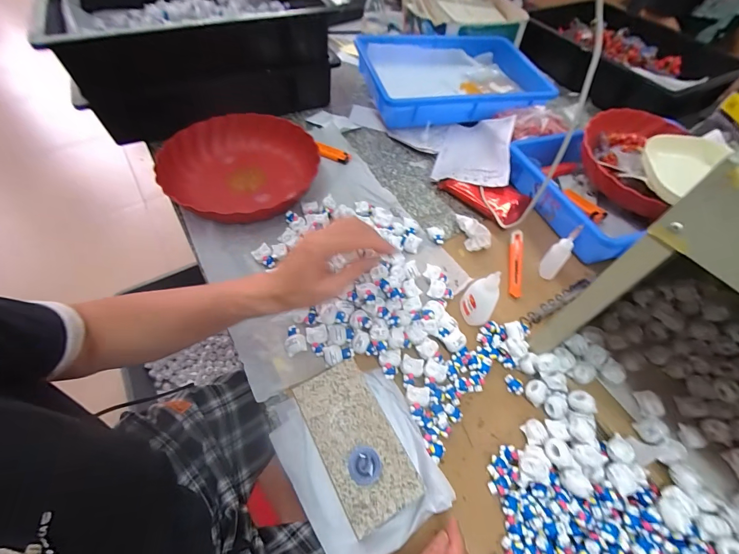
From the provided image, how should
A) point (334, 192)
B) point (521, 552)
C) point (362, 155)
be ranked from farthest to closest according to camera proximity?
point (362, 155) > point (334, 192) > point (521, 552)

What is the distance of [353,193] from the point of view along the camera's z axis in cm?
56.1

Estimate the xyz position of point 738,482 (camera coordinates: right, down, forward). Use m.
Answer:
(0.361, 0.201, 0.331)

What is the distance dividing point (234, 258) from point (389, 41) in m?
0.598

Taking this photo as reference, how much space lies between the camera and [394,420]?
0.365 metres

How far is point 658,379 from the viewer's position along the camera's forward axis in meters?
0.390

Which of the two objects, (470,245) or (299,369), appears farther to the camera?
(470,245)

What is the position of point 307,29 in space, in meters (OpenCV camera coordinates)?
(-0.104, -0.420, 0.572)

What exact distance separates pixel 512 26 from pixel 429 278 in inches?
27.84

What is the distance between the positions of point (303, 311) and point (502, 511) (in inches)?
11.37

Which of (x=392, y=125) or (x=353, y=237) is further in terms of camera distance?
(x=392, y=125)

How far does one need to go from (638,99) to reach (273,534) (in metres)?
1.040

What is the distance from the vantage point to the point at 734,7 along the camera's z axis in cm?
93.6

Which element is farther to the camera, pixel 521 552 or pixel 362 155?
pixel 362 155

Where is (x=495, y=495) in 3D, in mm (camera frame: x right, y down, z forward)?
(122, 212, 326)

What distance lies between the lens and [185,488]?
1.366 feet

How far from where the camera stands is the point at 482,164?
1.917ft

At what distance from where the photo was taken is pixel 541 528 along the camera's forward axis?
0.300 m

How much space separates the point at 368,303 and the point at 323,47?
519mm

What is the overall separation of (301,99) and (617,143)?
59.3 centimetres

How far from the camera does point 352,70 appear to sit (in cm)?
81.4

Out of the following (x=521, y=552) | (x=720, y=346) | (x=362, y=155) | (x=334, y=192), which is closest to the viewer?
(x=521, y=552)

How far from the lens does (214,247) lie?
0.489 meters
